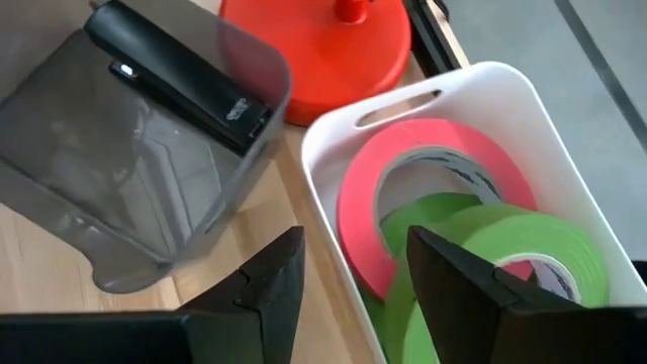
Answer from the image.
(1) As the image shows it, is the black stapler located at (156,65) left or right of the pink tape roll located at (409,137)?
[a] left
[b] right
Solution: a
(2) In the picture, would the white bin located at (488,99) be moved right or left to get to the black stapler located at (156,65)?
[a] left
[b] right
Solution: a
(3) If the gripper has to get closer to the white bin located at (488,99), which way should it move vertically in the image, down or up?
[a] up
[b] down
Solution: a
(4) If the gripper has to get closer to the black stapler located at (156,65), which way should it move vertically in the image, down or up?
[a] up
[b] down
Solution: a
